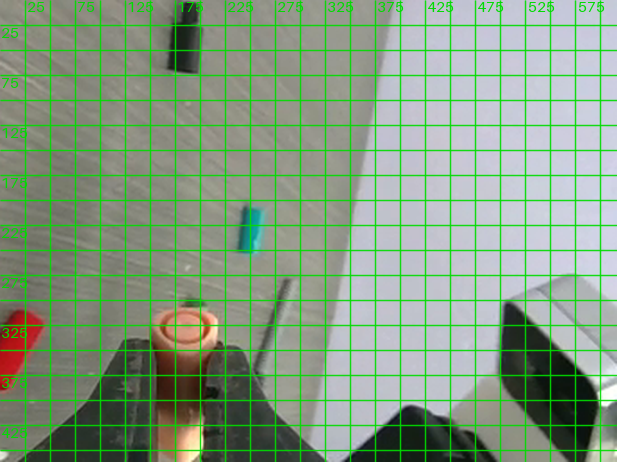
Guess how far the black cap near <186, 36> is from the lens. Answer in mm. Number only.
375
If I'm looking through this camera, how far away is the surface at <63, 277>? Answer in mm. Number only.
311
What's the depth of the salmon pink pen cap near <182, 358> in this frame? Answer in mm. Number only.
127
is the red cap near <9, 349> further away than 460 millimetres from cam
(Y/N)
N
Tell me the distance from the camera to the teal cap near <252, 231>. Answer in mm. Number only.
503
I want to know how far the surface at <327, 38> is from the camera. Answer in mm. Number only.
628
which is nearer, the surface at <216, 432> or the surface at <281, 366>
surface at <216, 432>
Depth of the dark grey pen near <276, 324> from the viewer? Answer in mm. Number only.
588
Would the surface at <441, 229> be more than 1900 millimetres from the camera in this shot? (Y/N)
N
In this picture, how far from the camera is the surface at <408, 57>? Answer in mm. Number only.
851
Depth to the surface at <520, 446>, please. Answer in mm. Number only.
244
